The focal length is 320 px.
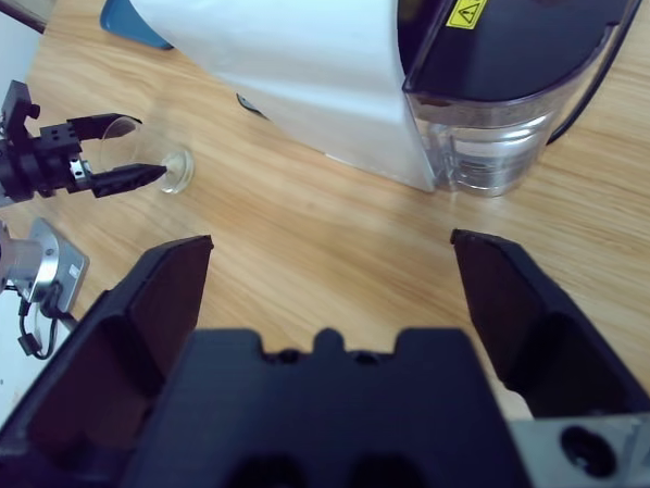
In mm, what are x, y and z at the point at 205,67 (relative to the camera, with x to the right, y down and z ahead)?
(-94, -138, 258)

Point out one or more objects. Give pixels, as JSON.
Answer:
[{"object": "clear water tank", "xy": [498, 140]}]

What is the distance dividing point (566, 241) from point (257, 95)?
273 millimetres

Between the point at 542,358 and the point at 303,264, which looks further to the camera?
the point at 303,264

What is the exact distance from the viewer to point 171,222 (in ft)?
1.471

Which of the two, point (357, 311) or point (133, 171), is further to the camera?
point (133, 171)

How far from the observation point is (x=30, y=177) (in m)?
0.328

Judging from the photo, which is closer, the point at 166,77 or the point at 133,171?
the point at 133,171

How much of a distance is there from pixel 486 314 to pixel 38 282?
66.0cm

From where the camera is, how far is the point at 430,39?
149mm

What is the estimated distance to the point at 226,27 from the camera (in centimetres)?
18.1

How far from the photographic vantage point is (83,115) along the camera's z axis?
57.8cm

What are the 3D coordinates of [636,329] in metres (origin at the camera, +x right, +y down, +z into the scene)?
(0.229, 0.063, 0.228)

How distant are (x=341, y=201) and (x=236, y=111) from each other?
0.659 ft

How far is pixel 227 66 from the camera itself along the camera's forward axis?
0.761 ft

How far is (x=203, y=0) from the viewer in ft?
0.571

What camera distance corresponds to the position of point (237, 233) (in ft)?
1.303

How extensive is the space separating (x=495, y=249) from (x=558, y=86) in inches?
3.31
